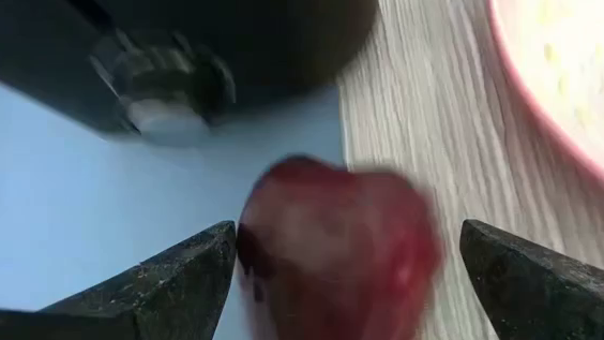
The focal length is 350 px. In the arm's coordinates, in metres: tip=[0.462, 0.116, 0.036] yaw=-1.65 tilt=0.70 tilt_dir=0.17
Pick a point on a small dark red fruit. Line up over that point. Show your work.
Small dark red fruit: pixel (337, 263)
Going straight down, the gripper lands at: (355, 239)
Offset right in the image ≈ -0.002 m
Offset up in the image ≈ -0.009 m
Image right, in the arm's axes = (cos(yaw), sin(yaw)) = (cos(-1.65), sin(-1.65)) = (-0.079, -0.997)
Image up, in the arm's axes = (-sin(yaw), cos(yaw)) = (0.997, -0.079)
Move = offset right × image right + offset up × image up = -0.002 × (-0.079, -0.997) + (-0.009) × (0.997, -0.079) = (-0.009, 0.003) m
Target = tip + move = (0.462, 0.116) + (-0.009, 0.003) = (0.453, 0.119) m
Distance to move = √((-0.009)² + 0.003²) = 0.009 m
Lined up before moving (within 0.02 m)? 0.009 < 0.02, so yes
